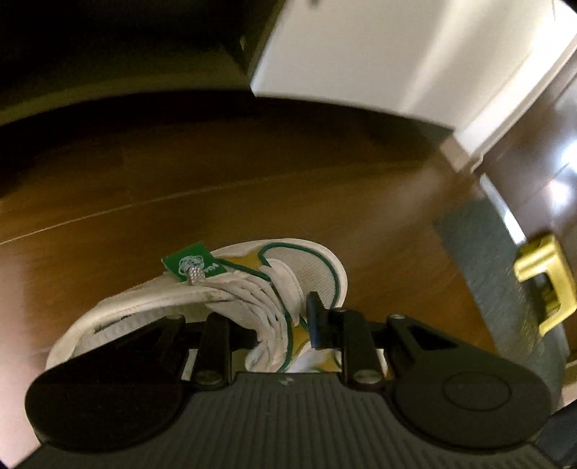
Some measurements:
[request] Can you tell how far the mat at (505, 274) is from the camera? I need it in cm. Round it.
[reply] ~54 centimetres
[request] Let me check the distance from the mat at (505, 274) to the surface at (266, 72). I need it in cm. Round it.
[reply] ~72 centimetres
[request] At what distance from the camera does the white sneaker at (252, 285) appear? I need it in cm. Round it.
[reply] ~12 centimetres
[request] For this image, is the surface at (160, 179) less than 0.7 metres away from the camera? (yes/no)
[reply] yes
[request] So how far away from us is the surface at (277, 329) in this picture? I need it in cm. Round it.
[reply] ~12 centimetres
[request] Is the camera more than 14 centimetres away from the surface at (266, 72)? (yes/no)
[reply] yes
